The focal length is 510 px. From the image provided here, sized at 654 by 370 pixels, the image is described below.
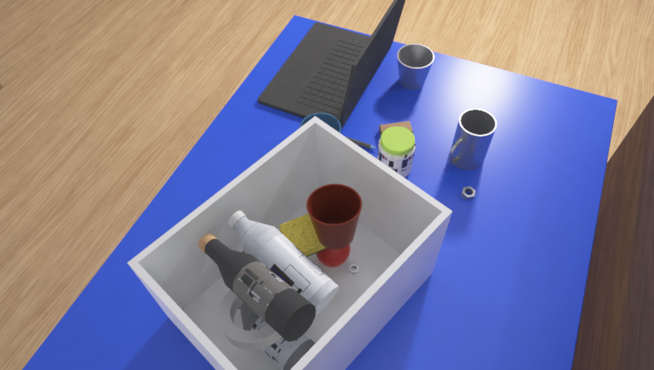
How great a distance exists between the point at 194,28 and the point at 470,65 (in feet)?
5.42

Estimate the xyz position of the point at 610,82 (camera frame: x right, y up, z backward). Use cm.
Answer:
(124.2, 45.1, -223.7)

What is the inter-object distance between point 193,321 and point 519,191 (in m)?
0.71

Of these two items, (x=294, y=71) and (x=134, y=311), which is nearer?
(x=134, y=311)

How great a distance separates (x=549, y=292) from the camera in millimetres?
948

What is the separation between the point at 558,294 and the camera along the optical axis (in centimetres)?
94.5

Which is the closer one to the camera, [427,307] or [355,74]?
[427,307]

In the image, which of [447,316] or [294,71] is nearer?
[447,316]

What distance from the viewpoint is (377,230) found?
1006 millimetres

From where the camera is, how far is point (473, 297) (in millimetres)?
945

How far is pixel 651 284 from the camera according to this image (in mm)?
837

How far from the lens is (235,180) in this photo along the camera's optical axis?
84.1 centimetres

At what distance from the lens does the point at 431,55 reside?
4.013 feet

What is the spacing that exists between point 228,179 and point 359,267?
35.2 cm

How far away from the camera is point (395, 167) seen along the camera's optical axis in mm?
1064

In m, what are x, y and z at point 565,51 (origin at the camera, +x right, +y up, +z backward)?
(1.103, 0.619, -2.360)

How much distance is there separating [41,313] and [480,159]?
1.48 m
